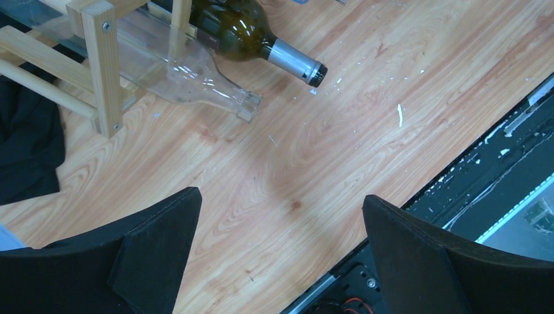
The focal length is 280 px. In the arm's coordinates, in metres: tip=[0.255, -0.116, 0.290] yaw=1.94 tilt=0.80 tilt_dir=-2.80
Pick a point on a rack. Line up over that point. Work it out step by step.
Rack: pixel (93, 14)
Going straight down, the gripper lands at: (278, 158)
Offset right in the image ≈ -0.115 m
Offset up in the image ≈ 0.102 m
Image right, in the arm's axes = (cos(yaw), sin(yaw)) = (cos(1.94), sin(1.94)) = (-0.361, 0.933)
Image up, in the arm's axes = (-sin(yaw), cos(yaw)) = (-0.933, -0.361)
Move = offset right * image right + offset up * image up = -0.115 * (-0.361, 0.933) + 0.102 * (-0.933, -0.361) = (-0.054, -0.144) m
Goal = tip + move = (0.255, -0.116) + (-0.054, -0.144) = (0.201, -0.260) m
Distance to move = sqrt((-0.054)^2 + (-0.144)^2) = 0.154 m
Lined up already (within 0.02 m)? 0.154 >= 0.02, so no
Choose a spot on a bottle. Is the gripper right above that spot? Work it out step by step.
Bottle: pixel (229, 21)
Going straight down, the gripper lands at: (278, 158)
Offset right in the image ≈ -0.055 m
Offset up in the image ≈ 0.153 m
Image right, in the arm's axes = (cos(yaw), sin(yaw)) = (cos(1.94), sin(1.94)) = (-0.361, 0.933)
Image up, in the arm's axes = (-sin(yaw), cos(yaw)) = (-0.933, -0.361)
Move = offset right * image right + offset up * image up = -0.055 * (-0.361, 0.933) + 0.153 * (-0.933, -0.361) = (-0.123, -0.107) m
Goal = tip + move = (0.255, -0.116) + (-0.123, -0.107) = (0.132, -0.223) m
Distance to move = sqrt((-0.123)^2 + (-0.107)^2) = 0.163 m
Lined up (within 0.02 m)? 0.163 >= 0.02, so no
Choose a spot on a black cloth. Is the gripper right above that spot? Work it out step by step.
Black cloth: pixel (31, 131)
Going straight down, the gripper lands at: (278, 158)
Offset right in the image ≈ -0.333 m
Offset up in the image ≈ 0.034 m
Image right, in the arm's axes = (cos(yaw), sin(yaw)) = (cos(1.94), sin(1.94)) = (-0.361, 0.933)
Image up, in the arm's axes = (-sin(yaw), cos(yaw)) = (-0.933, -0.361)
Move = offset right * image right + offset up * image up = -0.333 * (-0.361, 0.933) + 0.034 * (-0.933, -0.361) = (0.088, -0.323) m
Goal = tip + move = (0.255, -0.116) + (0.088, -0.323) = (0.343, -0.439) m
Distance to move = sqrt(0.088^2 + (-0.323)^2) = 0.335 m
Lined up (within 0.02 m)? 0.335 >= 0.02, so no
